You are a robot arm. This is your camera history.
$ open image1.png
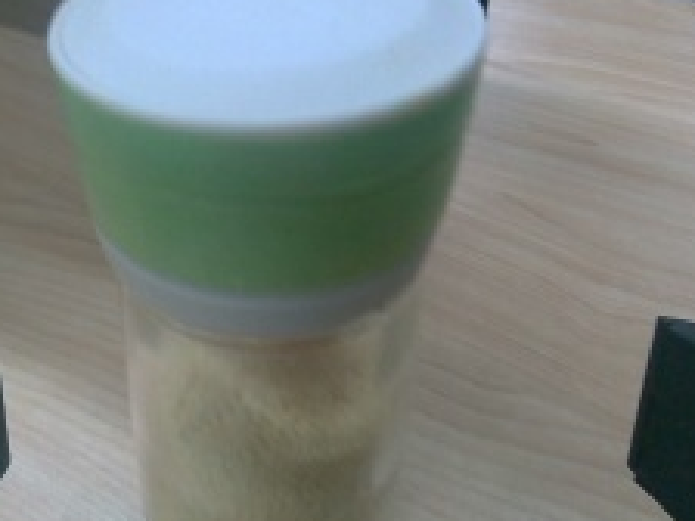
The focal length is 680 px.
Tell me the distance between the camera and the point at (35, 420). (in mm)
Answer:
197 millimetres
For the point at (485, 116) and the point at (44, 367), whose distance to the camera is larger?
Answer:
the point at (485, 116)
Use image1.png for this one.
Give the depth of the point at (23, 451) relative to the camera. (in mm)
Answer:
189 millimetres
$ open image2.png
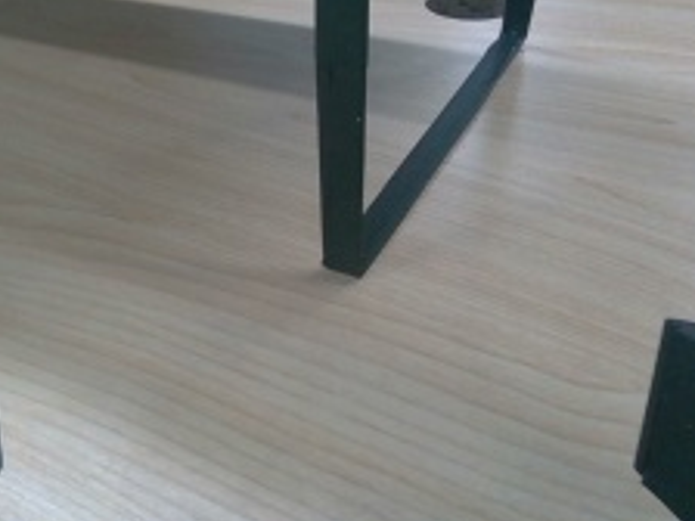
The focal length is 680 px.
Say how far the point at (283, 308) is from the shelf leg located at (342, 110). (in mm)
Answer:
61 millimetres
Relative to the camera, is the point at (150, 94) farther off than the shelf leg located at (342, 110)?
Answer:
yes
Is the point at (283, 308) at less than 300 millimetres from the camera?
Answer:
yes
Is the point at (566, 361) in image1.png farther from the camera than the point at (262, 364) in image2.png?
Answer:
yes
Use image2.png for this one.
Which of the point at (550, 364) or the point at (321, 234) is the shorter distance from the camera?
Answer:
the point at (550, 364)
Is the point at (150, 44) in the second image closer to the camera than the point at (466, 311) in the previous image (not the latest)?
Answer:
no
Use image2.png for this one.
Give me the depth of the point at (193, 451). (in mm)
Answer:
163 millimetres
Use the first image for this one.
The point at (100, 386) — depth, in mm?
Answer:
209 millimetres
